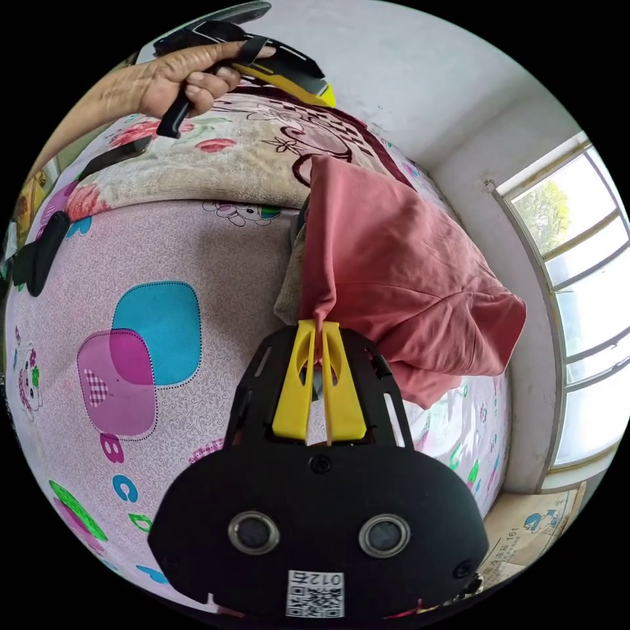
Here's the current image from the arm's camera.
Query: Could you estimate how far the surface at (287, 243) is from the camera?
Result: ~36.5 centimetres
